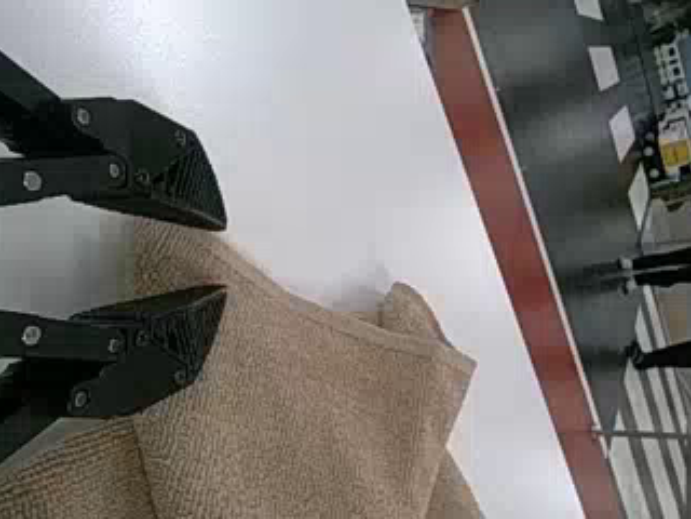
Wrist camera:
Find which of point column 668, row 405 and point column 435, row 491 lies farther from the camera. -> point column 668, row 405
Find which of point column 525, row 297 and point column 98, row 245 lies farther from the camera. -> point column 525, row 297
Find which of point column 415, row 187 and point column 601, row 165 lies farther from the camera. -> point column 601, row 165
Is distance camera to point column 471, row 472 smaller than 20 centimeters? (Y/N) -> N
